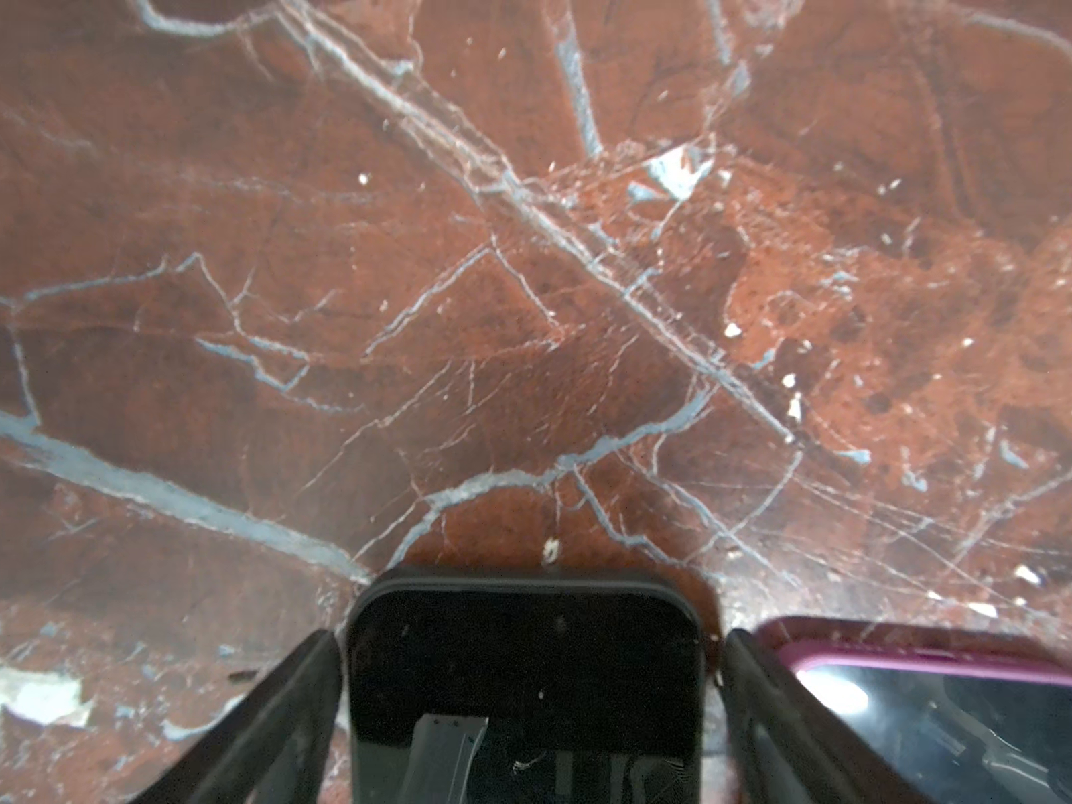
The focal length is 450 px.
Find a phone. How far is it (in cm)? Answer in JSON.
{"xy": [526, 685], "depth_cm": 9.3}
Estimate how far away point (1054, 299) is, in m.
0.093
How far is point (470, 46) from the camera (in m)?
0.093
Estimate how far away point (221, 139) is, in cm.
9.5
